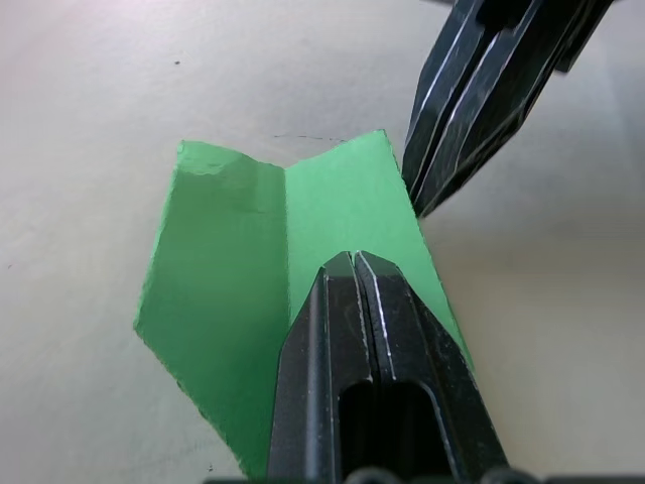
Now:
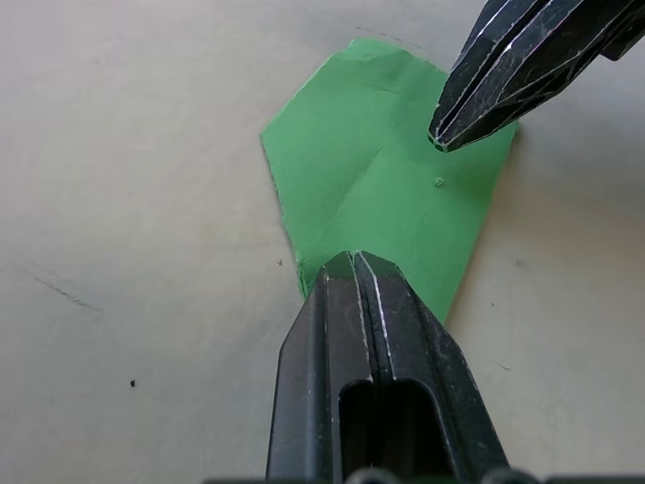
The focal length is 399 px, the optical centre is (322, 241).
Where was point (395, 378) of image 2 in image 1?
on the gripper
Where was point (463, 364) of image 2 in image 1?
on the gripper
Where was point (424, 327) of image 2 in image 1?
on the gripper
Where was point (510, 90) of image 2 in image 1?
moved
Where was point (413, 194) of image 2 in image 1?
hidden
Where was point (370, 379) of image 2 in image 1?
on the gripper
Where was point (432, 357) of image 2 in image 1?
on the gripper
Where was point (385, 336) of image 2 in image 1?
on the gripper
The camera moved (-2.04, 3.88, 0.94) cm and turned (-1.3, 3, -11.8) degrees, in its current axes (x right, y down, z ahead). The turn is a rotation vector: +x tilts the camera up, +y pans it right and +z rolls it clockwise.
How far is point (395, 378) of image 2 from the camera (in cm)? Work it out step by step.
Same point in image 1: it moves with the camera, so can't triangulate
Depth ≈ 5.9 cm
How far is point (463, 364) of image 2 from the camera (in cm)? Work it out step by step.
Same point in image 1: it moves with the camera, so can't triangulate
Depth ≈ 6.3 cm
